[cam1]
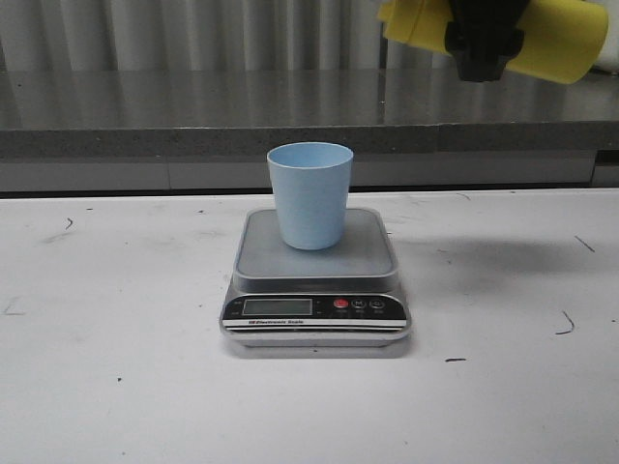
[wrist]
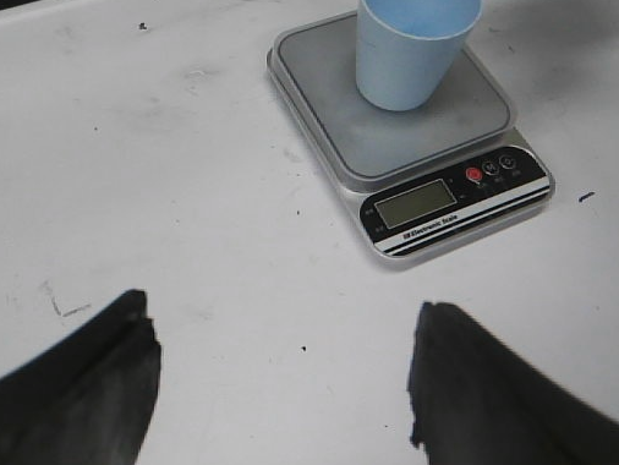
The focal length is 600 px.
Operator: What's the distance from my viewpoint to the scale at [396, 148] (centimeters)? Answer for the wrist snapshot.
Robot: approximately 40.8cm
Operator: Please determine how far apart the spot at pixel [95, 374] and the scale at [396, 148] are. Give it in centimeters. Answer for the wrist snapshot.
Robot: approximately 34.1cm
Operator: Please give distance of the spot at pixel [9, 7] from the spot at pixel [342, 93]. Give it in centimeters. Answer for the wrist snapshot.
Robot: approximately 29.4cm
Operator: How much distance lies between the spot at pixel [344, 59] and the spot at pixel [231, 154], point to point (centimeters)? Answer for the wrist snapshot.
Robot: approximately 10.9cm
